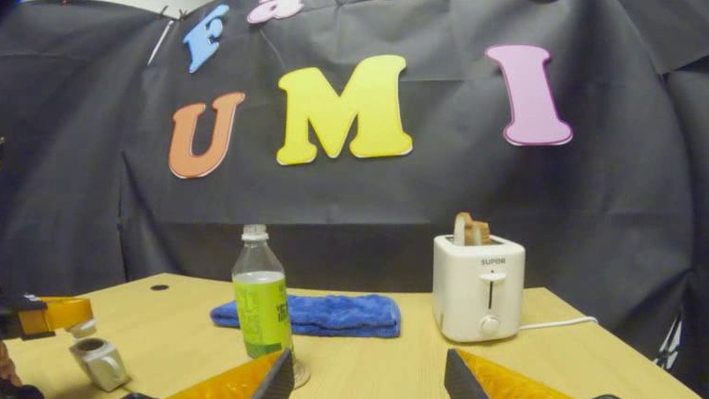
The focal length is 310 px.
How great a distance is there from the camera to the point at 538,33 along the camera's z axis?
55.6 cm

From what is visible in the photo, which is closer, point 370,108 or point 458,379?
point 458,379

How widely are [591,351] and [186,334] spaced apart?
0.645 meters

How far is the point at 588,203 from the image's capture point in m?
0.503

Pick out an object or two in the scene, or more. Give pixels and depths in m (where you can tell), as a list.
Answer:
- white toaster (480, 287): 0.370 m
- small pale teapot (99, 361)
- small white teapot lid (81, 328)

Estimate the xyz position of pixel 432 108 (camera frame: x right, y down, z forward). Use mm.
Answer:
(178, -246, 659)

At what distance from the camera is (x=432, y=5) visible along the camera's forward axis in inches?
27.76

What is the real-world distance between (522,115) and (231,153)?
78.7 centimetres

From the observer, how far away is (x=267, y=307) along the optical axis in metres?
0.300

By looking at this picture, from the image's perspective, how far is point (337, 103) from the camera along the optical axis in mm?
750

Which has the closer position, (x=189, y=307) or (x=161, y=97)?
(x=189, y=307)

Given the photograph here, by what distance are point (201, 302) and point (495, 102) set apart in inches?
33.61

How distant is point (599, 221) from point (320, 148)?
69.5cm

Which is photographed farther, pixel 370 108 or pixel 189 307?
pixel 370 108

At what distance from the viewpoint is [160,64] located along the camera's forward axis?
3.728 ft

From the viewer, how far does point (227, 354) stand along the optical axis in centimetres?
35.5

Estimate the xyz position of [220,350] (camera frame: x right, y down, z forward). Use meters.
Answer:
(-0.209, 0.253, 0.367)

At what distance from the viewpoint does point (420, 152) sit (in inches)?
25.99
